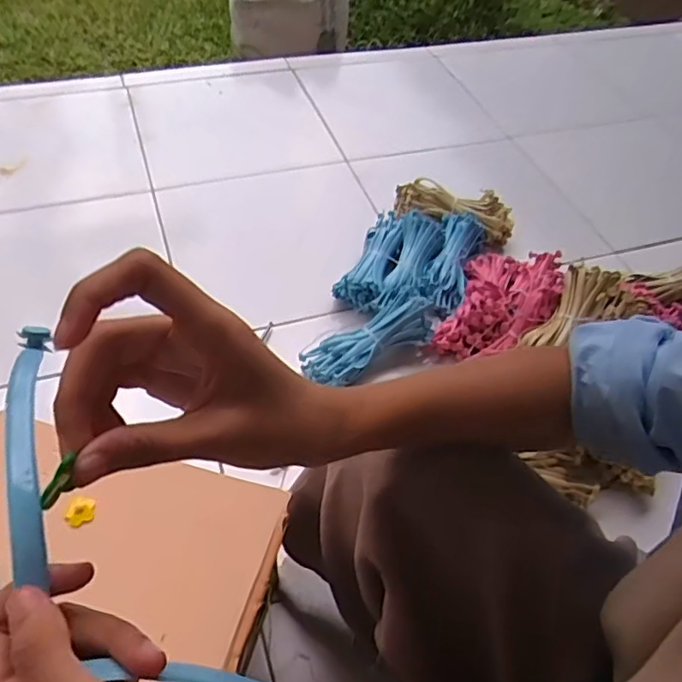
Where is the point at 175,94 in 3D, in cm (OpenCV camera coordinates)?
(-35.2, -52.3, 125.2)

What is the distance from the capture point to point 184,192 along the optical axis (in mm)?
1131

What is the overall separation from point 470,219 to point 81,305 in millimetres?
880

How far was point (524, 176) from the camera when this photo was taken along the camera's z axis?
1.31m

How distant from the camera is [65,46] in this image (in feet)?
6.04

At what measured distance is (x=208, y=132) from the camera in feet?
4.13

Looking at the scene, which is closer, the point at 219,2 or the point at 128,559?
the point at 128,559

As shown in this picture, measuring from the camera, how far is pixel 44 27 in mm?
1856

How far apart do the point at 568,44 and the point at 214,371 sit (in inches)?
67.16

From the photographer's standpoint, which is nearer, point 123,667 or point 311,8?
point 123,667

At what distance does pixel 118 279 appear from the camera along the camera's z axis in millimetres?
205

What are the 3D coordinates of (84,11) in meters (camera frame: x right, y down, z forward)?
(-0.836, -1.073, 1.921)

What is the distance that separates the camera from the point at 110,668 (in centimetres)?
20.8

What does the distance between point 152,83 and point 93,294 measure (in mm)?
1218

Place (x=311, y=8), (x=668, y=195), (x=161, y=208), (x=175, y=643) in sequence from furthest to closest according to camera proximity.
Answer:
(x=311, y=8) > (x=668, y=195) > (x=161, y=208) > (x=175, y=643)

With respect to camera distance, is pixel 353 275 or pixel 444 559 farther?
pixel 353 275

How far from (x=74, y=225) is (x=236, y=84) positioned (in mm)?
514

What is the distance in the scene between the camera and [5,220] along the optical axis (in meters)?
1.05

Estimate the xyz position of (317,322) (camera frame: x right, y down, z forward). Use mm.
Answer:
(-37, -29, 924)

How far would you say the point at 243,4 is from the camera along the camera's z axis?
5.269ft

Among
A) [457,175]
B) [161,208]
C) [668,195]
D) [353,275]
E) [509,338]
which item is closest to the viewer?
[509,338]

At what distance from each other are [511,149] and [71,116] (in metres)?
0.91

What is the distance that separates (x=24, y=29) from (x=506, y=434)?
2.06 meters
